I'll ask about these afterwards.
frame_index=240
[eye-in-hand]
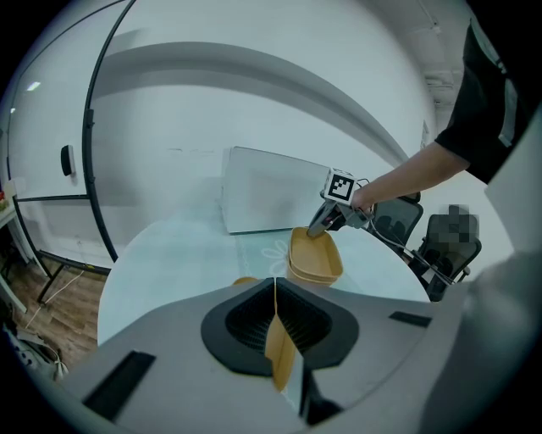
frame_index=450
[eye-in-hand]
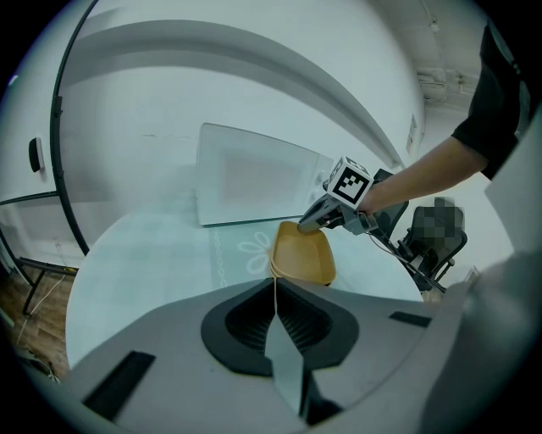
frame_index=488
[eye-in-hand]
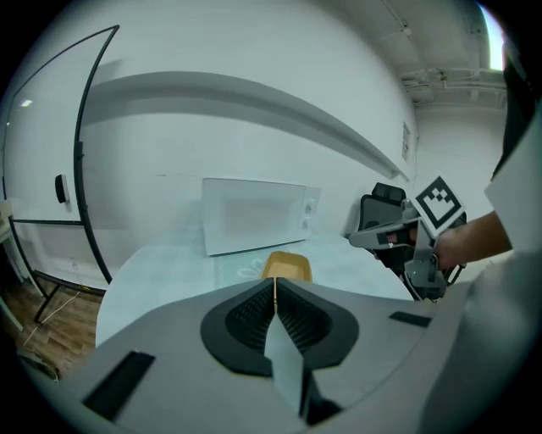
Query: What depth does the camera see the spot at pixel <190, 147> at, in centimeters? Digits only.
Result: 56.5
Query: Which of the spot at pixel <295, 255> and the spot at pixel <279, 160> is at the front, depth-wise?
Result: spot at pixel <295, 255>
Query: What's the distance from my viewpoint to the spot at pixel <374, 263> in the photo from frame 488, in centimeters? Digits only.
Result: 45.4
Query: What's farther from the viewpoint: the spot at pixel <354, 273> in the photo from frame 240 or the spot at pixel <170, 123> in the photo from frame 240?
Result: spot at pixel <170, 123> in the photo from frame 240
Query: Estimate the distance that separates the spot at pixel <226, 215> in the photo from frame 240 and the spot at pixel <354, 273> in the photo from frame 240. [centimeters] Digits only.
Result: 40.7
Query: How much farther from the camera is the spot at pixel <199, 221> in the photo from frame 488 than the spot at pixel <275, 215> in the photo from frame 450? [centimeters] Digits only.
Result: 20.0
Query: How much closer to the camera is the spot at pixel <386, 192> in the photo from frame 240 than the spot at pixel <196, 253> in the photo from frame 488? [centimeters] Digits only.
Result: 14.0
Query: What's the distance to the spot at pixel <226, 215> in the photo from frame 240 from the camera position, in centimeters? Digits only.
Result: 35.7
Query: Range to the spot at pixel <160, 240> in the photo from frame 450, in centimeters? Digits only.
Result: 24.1
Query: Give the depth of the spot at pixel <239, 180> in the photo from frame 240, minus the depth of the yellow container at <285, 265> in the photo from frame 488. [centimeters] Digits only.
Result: -7.6
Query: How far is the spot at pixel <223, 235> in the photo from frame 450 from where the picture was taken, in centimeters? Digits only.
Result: 31.7
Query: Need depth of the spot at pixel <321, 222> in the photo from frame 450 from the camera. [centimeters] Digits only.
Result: 27.0
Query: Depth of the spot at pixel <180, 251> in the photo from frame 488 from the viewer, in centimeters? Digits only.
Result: 38.6
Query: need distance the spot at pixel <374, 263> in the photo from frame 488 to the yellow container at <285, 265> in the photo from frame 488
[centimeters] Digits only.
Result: 41.3
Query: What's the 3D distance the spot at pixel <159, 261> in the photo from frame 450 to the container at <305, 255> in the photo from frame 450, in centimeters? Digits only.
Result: 31.6
